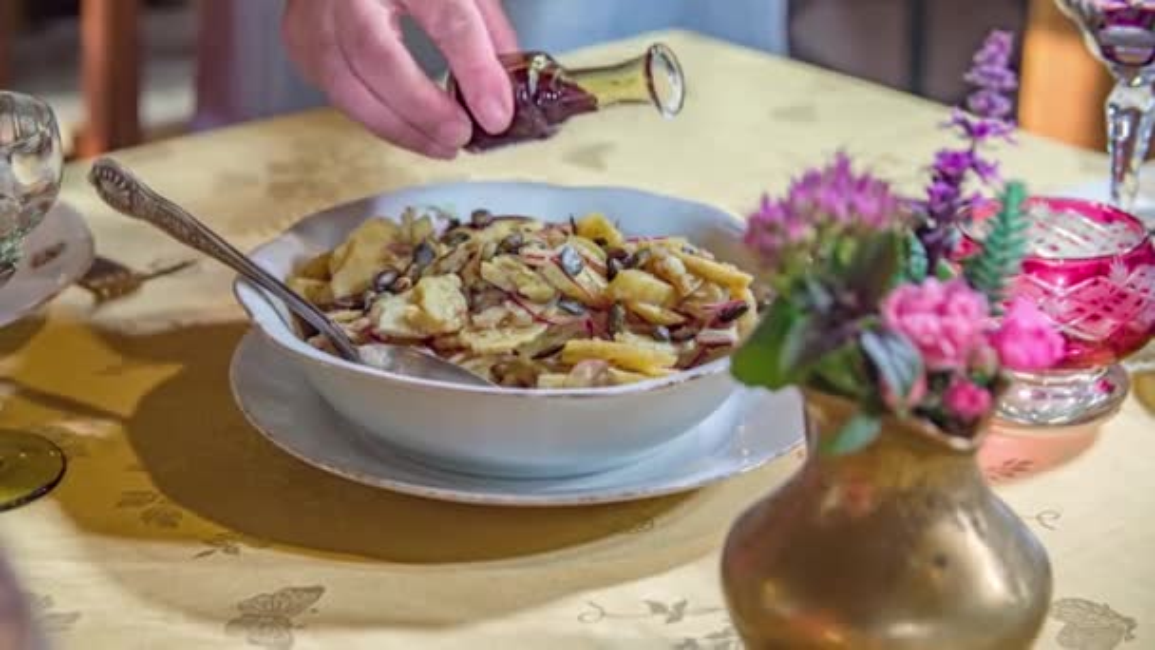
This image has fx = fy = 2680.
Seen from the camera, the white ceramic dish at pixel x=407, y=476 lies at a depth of 1.21 metres.
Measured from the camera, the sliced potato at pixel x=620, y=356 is 1.22 metres away.
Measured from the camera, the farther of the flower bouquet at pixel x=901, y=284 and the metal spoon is the metal spoon.
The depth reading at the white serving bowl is 1.18 metres.
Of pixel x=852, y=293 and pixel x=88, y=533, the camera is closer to pixel x=852, y=293.
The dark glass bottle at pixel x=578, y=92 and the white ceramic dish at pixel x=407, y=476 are 0.27 metres apart.
